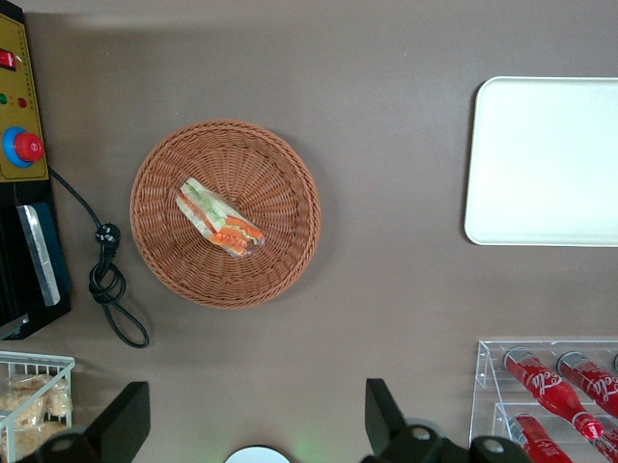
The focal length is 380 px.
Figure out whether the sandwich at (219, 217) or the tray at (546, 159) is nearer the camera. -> sandwich
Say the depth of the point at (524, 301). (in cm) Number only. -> 65.0
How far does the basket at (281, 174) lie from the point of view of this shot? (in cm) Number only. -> 59.8
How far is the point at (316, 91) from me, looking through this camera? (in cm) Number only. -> 58.7
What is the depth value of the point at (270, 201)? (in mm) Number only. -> 606
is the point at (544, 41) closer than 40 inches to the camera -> Yes
